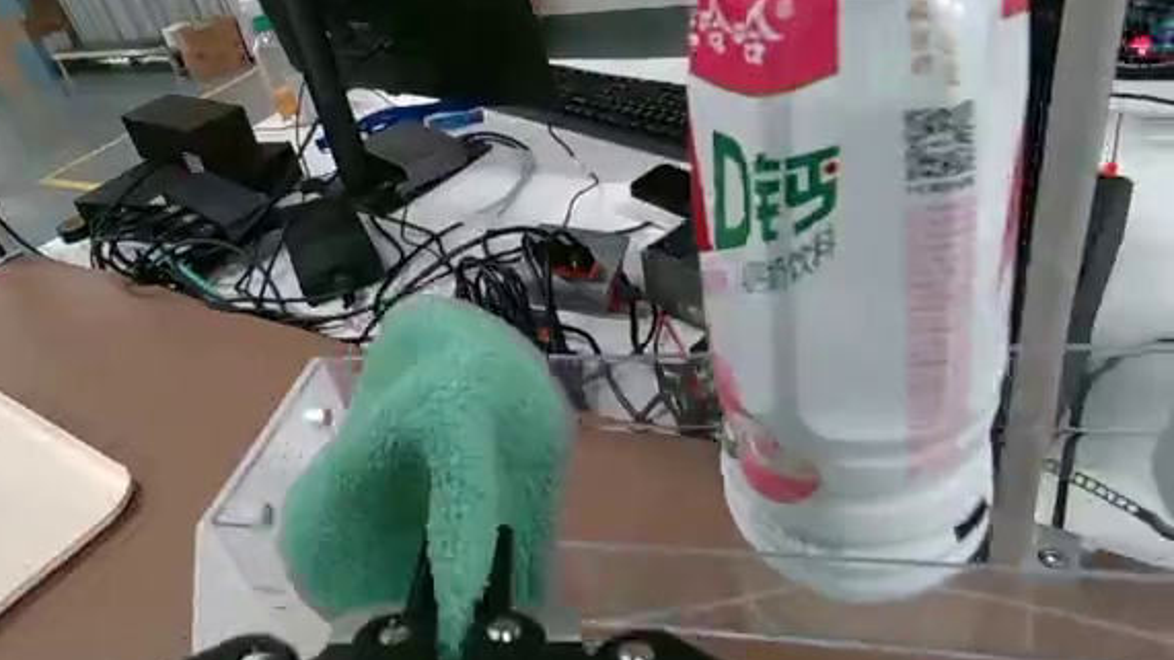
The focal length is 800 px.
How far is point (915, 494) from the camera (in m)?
0.176
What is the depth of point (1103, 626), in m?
0.181
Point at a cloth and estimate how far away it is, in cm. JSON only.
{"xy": [455, 422], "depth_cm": 14.6}
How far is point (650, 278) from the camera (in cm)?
62.6
